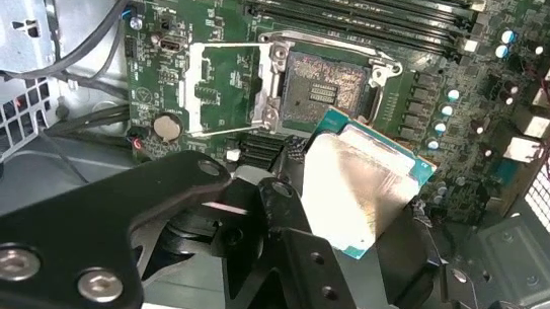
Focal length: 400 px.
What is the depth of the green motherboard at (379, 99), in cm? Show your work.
Real size ≈ 29.5 cm
Edge pixels: (131, 99), (528, 99)
Size in pixels = 528 - 131 = 397 px
Distance from the camera = focal length × real size / size in pixels = 400 × 29.5 / 397 = 29.7 cm
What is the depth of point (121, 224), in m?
0.074
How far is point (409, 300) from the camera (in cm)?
12.0
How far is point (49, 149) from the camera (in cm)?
32.1
